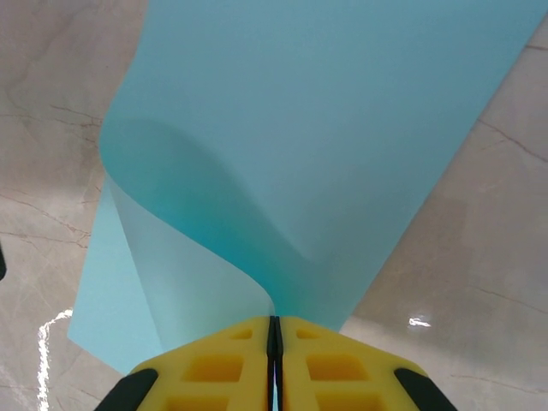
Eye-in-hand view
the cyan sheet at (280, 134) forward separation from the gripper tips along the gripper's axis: 3cm
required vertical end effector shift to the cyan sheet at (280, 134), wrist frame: up by 5cm
